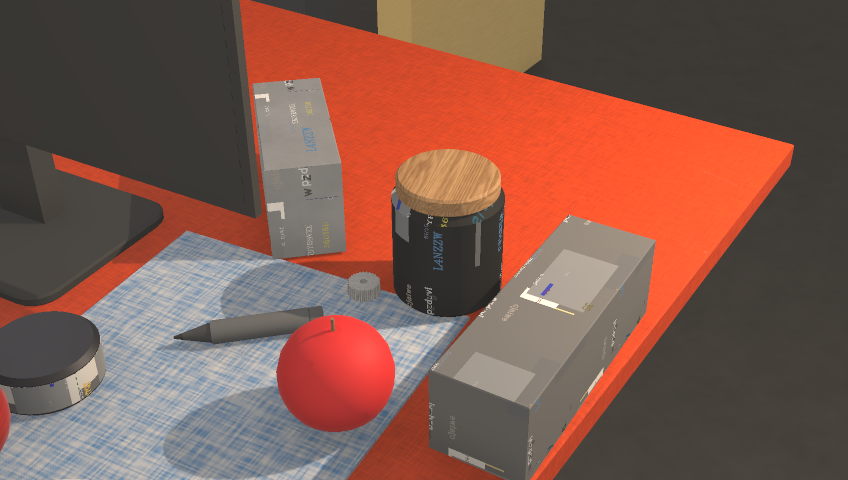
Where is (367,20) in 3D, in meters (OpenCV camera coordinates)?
(-0.159, -0.618, 3.049)

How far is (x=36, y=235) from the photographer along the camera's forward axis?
95.6 centimetres

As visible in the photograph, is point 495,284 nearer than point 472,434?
No

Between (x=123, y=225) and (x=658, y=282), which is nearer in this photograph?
(x=658, y=282)

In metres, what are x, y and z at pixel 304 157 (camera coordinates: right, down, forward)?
(-0.100, -0.069, 0.902)

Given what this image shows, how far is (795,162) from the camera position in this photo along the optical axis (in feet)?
7.78

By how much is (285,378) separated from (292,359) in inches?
0.55

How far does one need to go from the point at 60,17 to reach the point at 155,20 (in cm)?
9.6

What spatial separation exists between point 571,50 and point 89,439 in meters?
2.30

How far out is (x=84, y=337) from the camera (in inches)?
31.25

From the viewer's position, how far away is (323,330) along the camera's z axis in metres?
0.73

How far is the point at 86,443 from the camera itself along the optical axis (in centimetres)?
75.2

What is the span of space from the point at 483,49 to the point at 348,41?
124.4 cm

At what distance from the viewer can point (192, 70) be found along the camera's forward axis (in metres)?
0.77

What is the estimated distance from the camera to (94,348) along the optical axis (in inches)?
30.98

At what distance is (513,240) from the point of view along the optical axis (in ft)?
3.16

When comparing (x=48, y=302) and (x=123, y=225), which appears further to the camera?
(x=123, y=225)
